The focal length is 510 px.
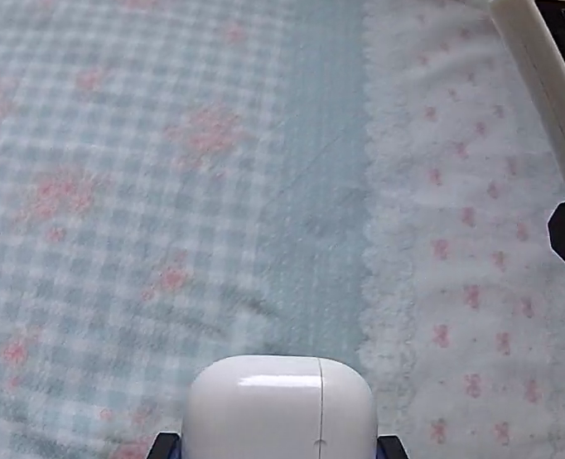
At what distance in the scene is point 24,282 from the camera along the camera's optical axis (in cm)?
27.3

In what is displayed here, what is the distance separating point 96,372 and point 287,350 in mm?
111

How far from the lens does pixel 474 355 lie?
31.1 cm

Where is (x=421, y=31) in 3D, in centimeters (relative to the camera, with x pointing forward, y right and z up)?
(44.3, 12.7, 18.9)

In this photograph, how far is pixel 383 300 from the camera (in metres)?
0.32

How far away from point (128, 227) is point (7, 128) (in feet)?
0.40

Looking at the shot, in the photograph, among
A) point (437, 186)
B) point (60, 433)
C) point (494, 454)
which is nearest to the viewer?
point (60, 433)

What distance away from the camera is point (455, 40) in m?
0.45

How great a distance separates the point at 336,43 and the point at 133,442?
341 mm

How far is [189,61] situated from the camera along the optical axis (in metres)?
0.37

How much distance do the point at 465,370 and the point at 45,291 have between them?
0.869ft

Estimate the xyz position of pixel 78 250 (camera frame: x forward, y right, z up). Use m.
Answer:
(0.290, -0.122, -0.010)

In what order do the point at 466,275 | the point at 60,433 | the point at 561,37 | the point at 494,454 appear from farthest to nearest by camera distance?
the point at 466,275 > the point at 494,454 > the point at 60,433 > the point at 561,37

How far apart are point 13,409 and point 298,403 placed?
0.22 metres

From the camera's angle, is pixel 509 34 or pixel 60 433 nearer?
pixel 509 34

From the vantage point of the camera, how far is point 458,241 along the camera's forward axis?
1.137 feet

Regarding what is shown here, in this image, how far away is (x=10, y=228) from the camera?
28.6 centimetres

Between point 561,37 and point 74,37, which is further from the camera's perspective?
point 74,37

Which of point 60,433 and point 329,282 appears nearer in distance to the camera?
point 60,433

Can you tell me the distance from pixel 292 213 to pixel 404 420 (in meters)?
0.15

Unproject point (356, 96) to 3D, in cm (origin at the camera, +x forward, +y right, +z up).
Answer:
(38.8, 5.7, 10.5)

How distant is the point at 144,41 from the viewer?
0.37m

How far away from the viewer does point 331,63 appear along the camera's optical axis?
0.40 metres
